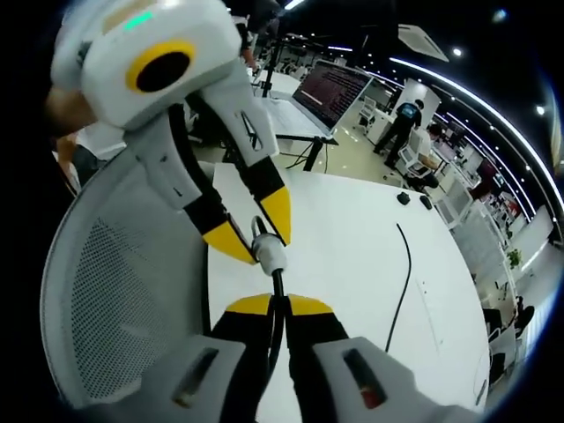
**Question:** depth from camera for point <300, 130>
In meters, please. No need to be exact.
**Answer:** The depth is 0.50 m.

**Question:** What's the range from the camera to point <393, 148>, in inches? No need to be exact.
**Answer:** About 111 in from the camera.

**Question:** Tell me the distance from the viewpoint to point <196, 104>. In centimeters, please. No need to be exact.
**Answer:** About 9 cm.

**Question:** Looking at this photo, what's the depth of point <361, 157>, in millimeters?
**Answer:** 2907 mm, roughly.

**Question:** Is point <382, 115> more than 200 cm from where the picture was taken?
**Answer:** yes

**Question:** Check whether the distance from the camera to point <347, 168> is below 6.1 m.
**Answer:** yes

